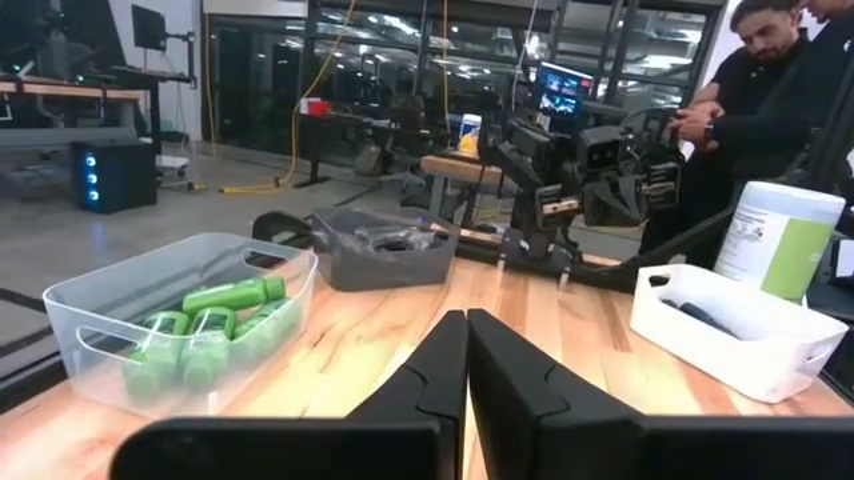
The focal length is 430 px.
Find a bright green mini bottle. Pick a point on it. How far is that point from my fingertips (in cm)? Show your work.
Where the fingertips would meet: pixel (469, 319), depth: about 11.0 cm
Bright green mini bottle: pixel (215, 322), depth: about 40.5 cm
Forward = object depth - fingertip depth = 40.5 - 11.0 = 29.5 cm
Right of the fingertips: about -21.2 cm
Down from the fingertips: about 5.4 cm
Straight-line distance = sqrt(forward^2 + right^2 + down^2) = sqrt(29.5^2 + (-21.2)^2 + 5.4^2) = 36.7 cm
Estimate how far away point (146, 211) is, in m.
3.256
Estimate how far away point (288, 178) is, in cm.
449.7
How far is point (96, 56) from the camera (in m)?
3.312
